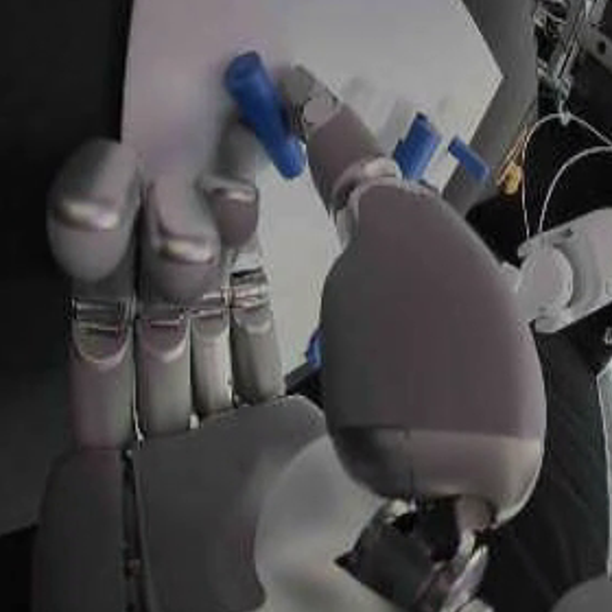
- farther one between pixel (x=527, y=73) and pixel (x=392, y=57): Pixel (x=527, y=73).
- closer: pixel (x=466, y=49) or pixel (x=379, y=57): Pixel (x=379, y=57).
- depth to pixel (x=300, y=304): 27.1 cm.
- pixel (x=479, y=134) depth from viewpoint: 35.6 cm.
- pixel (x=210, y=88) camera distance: 9.3 cm.
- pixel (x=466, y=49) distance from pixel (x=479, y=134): 21.0 cm.
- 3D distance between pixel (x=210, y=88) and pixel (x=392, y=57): 11.2 cm.
